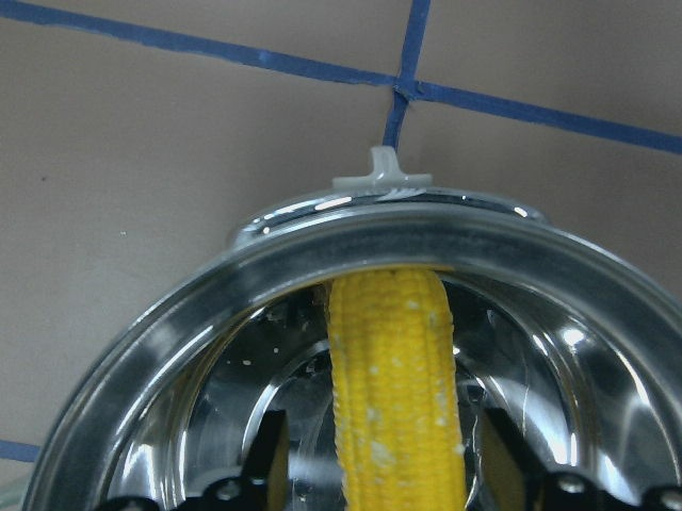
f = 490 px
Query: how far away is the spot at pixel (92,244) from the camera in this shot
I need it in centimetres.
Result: around 26.7 centimeters
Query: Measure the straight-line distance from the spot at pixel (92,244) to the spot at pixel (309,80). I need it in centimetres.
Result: around 14.8 centimeters
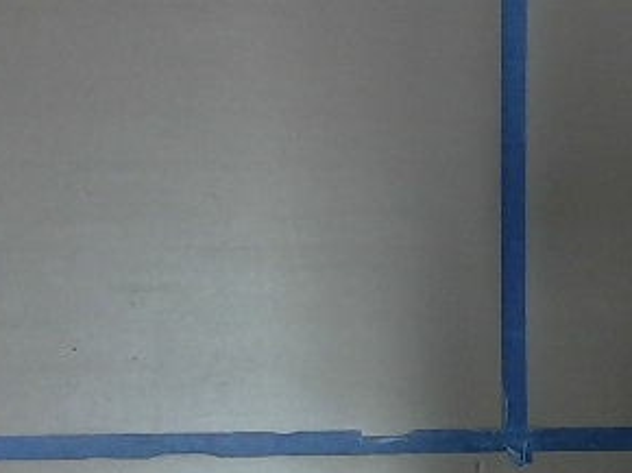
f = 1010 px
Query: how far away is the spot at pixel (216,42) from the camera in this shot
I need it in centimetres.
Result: around 39.6 centimeters
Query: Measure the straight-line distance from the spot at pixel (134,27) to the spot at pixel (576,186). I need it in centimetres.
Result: around 17.9 centimeters
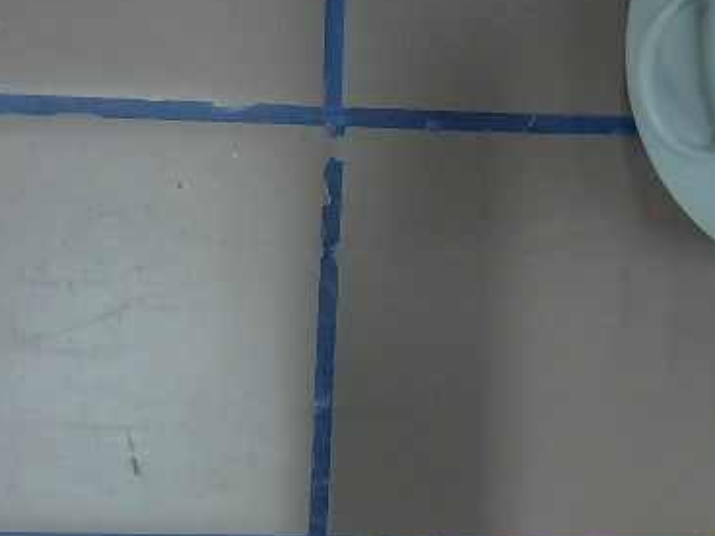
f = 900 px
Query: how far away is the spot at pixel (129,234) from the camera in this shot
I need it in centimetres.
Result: around 46.9 centimeters
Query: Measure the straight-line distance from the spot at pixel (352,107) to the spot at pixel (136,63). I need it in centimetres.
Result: around 11.3 centimeters
